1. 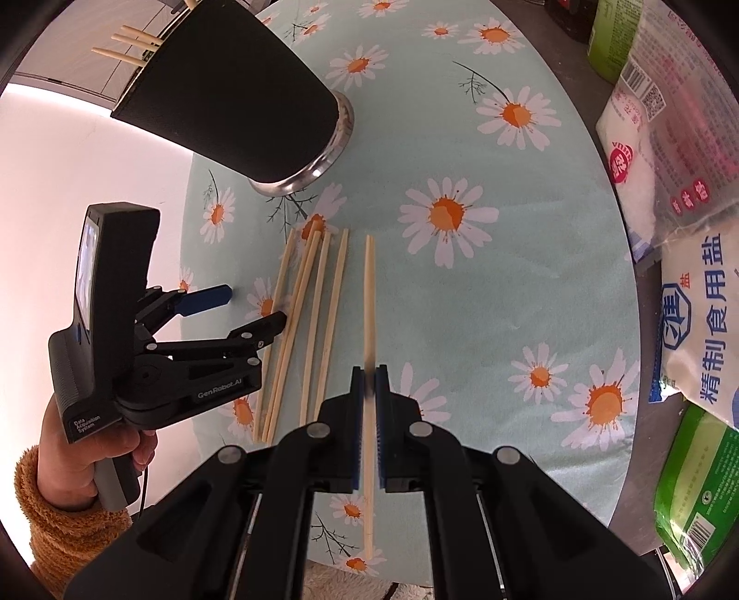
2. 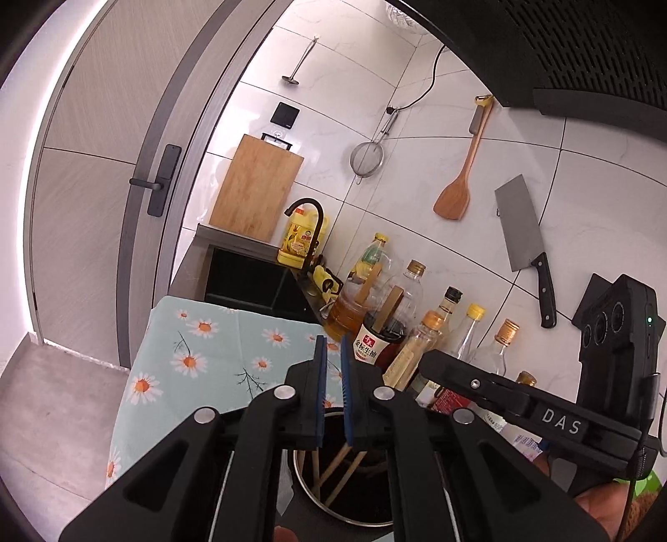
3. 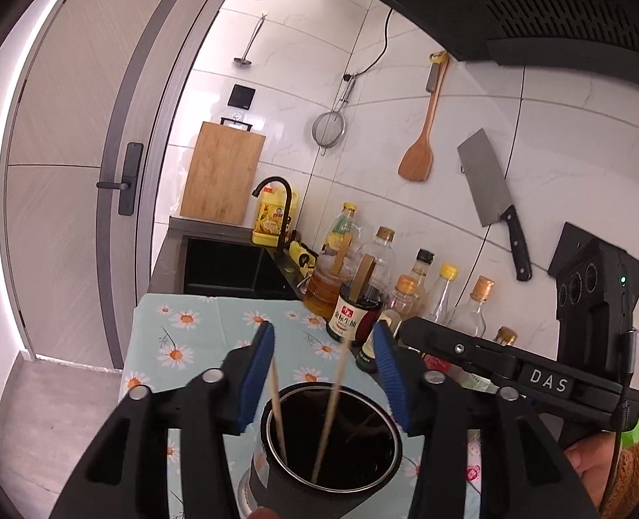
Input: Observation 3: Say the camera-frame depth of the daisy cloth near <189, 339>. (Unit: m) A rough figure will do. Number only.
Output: 0.41
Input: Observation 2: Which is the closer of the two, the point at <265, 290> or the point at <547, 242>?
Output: point at <547, 242>
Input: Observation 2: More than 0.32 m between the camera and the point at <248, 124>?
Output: Yes
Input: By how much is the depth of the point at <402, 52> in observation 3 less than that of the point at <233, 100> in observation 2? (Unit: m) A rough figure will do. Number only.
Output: 0.11
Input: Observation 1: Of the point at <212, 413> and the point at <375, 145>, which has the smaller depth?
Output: point at <375, 145>
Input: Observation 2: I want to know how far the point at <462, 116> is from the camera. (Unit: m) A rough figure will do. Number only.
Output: 0.55
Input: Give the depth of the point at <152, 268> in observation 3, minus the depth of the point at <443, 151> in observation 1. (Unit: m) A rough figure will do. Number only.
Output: 0.76
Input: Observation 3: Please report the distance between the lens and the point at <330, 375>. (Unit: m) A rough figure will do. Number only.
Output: 0.44
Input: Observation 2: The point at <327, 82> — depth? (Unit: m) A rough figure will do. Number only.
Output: 0.80
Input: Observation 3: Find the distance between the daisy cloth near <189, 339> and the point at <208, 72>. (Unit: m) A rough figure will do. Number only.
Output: 0.89
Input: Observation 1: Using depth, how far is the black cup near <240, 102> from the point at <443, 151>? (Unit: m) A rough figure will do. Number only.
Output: 0.14
